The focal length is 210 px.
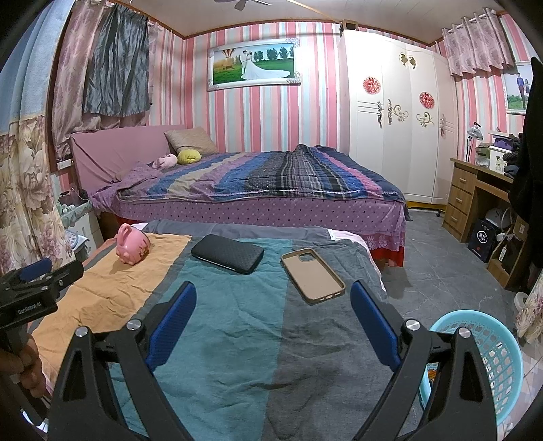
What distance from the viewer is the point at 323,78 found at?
87.96 inches

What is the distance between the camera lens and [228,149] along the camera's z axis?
280.8cm

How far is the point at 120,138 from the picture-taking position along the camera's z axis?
4.916 ft

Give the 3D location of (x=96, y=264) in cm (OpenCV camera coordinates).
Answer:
(-44.1, 10.4, 38.0)

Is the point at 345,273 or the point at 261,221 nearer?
the point at 345,273

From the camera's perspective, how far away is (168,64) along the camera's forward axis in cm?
199.7

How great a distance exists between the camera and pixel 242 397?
17.1 centimetres

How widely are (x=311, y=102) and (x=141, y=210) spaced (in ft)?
7.862

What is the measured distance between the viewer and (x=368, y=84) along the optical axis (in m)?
1.719

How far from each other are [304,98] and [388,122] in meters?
1.146

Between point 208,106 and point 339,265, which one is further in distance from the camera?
point 208,106

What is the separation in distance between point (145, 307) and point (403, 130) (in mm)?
2578

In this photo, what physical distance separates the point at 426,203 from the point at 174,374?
2.804m

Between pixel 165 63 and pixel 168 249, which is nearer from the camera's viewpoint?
pixel 168 249

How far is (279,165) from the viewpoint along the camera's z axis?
1445 mm

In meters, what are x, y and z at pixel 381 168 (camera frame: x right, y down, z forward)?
(1.215, -0.610, 2.048)

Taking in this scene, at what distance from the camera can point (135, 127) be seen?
1.707 metres

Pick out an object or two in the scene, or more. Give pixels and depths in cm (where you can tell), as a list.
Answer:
- white wardrobe (396, 112): 177.5 cm
- tan phone case (312, 275): 37.2 cm
- black textured case (227, 253): 42.5 cm
- light blue plastic basket (491, 360)
